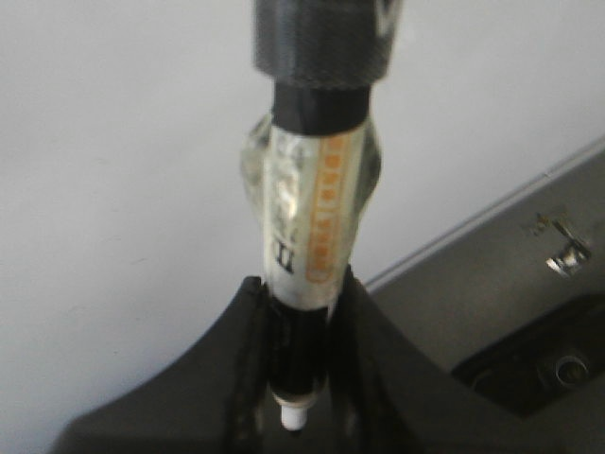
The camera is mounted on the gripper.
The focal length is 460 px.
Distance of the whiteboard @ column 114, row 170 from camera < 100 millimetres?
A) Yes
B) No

B

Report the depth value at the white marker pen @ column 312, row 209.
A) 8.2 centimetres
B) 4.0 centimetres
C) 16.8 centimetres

A

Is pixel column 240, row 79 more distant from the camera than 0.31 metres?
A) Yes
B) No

B

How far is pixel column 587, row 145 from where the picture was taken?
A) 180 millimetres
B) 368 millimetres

B

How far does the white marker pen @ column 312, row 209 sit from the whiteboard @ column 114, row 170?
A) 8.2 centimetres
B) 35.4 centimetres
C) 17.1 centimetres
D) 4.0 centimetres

C

